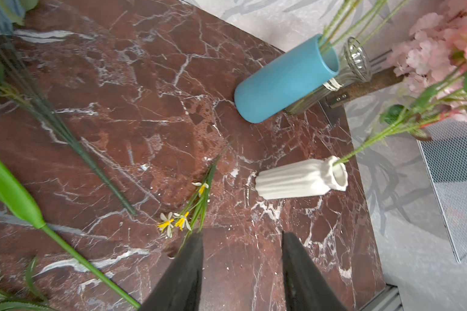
To grasp the stem @ x=45, y=228, the jaws have to slide left.
To line the gripper up with the white ribbed vase @ x=307, y=177, it needs to move 11.0 centimetres right.
The smaller bloom @ x=168, y=219 sits 25.1 centimetres from the gripper's fingertips.
The stem @ x=45, y=228 lies at roughly 23.6 centimetres from the camera.
